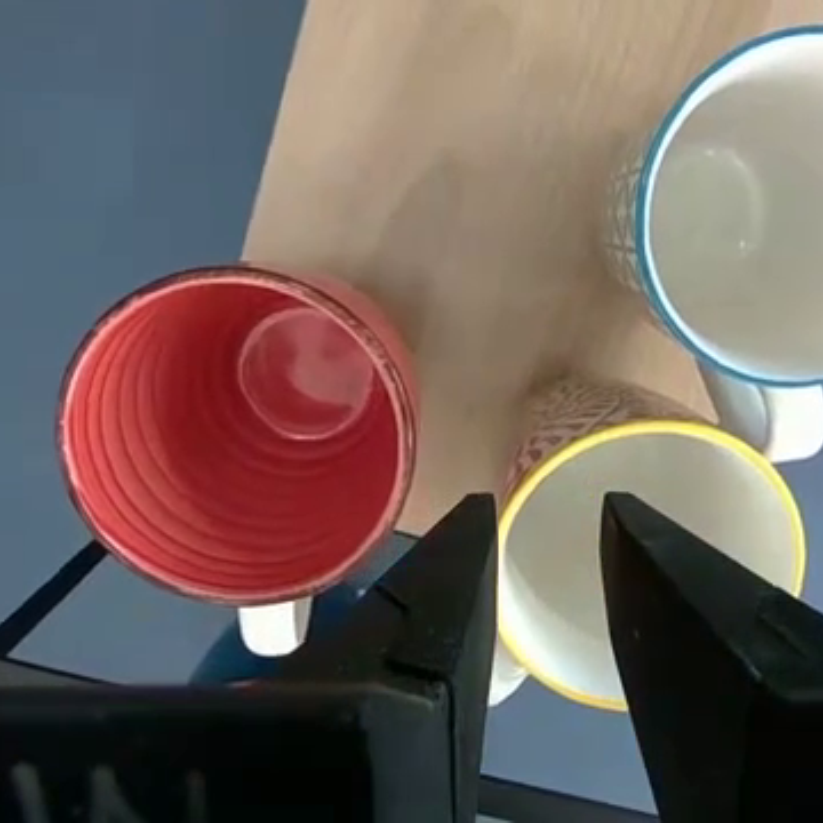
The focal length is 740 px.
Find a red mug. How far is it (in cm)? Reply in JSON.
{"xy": [236, 435], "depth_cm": 25.3}
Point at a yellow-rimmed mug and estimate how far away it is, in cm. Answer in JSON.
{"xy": [558, 563], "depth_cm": 21.1}
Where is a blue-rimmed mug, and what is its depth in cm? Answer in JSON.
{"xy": [808, 206], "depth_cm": 22.2}
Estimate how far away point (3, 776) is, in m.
0.034
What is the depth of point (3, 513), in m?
0.332
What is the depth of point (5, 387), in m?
0.319
